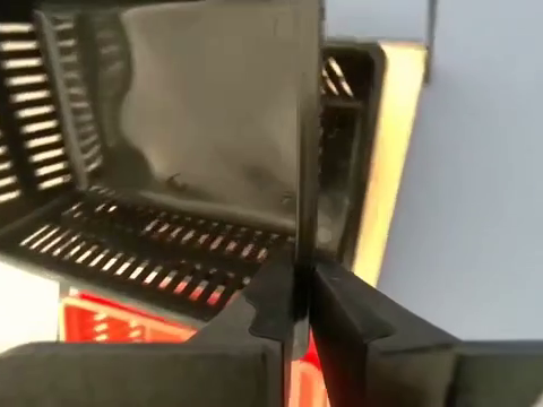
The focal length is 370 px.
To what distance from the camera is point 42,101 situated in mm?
182

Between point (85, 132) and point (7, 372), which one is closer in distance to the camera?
point (7, 372)

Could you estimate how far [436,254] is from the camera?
0.23 meters

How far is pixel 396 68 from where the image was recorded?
0.18 meters

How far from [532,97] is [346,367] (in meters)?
0.20

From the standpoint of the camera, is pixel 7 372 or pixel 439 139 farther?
pixel 439 139

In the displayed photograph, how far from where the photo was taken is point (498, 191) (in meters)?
0.21

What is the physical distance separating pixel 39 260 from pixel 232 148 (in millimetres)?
100

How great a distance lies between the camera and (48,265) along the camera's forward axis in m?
0.16

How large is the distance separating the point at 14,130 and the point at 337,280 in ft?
0.57

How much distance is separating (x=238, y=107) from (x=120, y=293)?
0.09 meters

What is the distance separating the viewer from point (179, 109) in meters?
0.17

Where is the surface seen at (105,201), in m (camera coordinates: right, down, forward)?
(-0.090, -0.001, 0.197)

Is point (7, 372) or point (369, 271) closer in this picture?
point (7, 372)

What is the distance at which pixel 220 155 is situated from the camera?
17.1 cm

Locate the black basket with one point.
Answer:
(296, 244)

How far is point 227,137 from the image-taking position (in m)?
0.17

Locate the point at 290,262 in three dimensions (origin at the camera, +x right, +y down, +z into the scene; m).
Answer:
(0.005, 0.015, 0.095)
